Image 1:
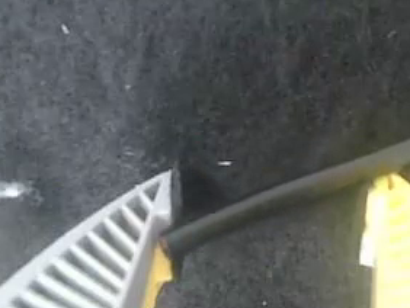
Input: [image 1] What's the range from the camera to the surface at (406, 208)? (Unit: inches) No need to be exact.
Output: approximately 4 inches
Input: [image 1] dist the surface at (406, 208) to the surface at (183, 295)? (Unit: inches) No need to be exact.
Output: approximately 2 inches
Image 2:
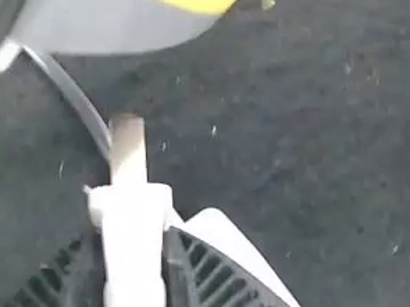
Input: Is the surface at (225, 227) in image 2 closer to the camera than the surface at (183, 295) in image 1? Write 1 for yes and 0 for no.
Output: 0
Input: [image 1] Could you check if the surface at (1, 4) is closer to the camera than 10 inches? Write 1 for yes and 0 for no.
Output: 1
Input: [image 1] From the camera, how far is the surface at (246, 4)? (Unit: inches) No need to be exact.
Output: approximately 4 inches
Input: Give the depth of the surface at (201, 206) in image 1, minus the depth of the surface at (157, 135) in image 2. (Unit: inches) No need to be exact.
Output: -2 inches
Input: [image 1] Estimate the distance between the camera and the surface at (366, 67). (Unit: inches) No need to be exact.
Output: approximately 5 inches
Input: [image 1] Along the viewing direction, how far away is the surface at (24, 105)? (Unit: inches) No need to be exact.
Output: approximately 5 inches
